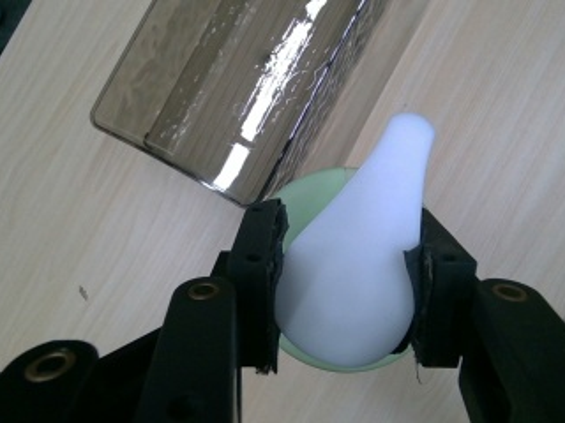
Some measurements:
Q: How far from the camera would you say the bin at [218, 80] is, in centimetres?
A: About 37.1 cm.
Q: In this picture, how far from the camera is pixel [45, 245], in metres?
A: Somewhere near 0.392 m.
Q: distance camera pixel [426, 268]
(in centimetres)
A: Approximately 8.1 cm.
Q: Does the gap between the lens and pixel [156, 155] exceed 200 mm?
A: yes
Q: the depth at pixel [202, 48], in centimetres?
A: It's 37.5 cm away.
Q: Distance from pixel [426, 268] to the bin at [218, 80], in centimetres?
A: ~33.4 cm
